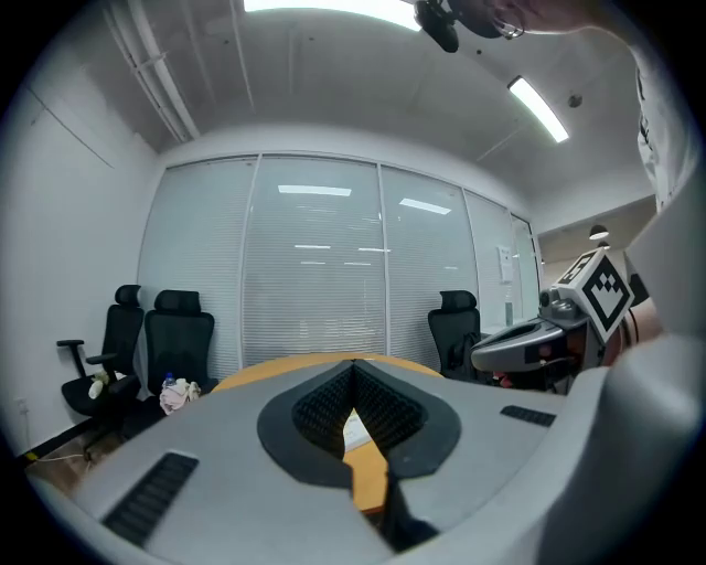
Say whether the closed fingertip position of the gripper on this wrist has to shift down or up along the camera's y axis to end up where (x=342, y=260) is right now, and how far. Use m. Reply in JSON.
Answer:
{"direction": "up", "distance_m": 0.190}

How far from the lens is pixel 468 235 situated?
1518 millimetres

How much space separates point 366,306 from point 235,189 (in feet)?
4.59

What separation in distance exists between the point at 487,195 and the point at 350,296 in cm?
223.1

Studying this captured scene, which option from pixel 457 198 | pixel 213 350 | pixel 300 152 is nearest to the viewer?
pixel 213 350

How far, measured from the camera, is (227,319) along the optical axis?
3.232ft

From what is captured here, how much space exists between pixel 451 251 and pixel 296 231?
1384 millimetres

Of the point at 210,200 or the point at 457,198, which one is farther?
the point at 457,198

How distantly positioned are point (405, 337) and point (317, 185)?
1392 millimetres

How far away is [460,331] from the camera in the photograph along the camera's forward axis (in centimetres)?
106.1

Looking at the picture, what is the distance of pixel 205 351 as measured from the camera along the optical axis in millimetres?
809

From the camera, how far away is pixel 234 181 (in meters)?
1.08

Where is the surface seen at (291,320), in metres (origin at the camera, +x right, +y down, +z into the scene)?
(-0.413, 0.279, 1.078)

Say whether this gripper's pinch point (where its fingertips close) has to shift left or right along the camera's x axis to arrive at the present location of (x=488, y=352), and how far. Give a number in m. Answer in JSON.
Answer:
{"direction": "right", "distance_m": 0.134}

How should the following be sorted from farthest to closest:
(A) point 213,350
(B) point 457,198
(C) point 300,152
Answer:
(B) point 457,198
(C) point 300,152
(A) point 213,350

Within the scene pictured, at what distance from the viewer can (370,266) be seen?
1.23 meters

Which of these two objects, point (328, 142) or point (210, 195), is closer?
point (210, 195)

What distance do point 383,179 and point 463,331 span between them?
56.30 inches

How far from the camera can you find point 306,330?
109.0 centimetres

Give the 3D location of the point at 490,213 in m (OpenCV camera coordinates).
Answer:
(1.768, -0.851, 1.686)

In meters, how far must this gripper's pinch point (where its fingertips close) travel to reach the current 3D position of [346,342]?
1.10

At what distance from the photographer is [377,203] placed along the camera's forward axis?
51.60 inches

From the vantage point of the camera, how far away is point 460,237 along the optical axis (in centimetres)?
148.4

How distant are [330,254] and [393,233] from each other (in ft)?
1.78

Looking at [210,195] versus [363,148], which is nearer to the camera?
[210,195]

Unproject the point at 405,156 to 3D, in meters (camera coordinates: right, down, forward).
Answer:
(0.557, -1.302, 1.467)

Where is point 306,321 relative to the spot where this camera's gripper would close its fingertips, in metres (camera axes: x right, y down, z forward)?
(-0.325, 0.234, 0.987)
